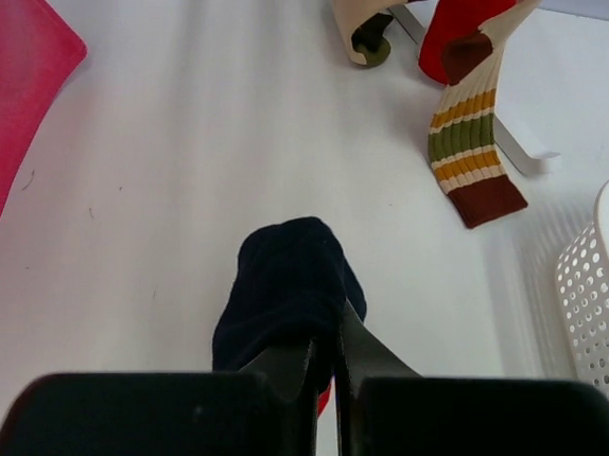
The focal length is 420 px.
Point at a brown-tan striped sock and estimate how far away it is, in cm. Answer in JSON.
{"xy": [467, 167], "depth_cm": 39.2}
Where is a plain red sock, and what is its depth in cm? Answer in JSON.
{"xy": [457, 18], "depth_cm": 37.0}
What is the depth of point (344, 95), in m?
0.414
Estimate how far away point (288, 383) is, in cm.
7.4
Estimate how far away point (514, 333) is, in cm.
33.2
